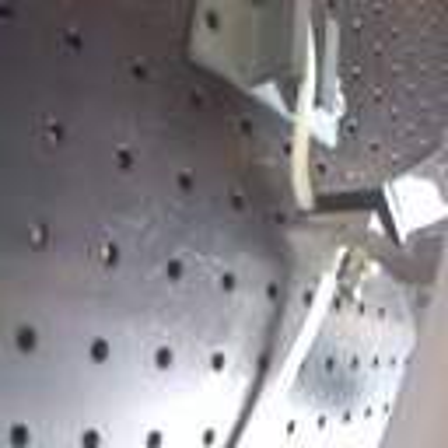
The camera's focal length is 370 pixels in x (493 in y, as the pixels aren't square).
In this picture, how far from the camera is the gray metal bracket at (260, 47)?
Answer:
14.0 cm
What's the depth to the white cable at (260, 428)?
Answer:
14.7 cm
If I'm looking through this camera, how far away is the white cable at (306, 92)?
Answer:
13.6 cm
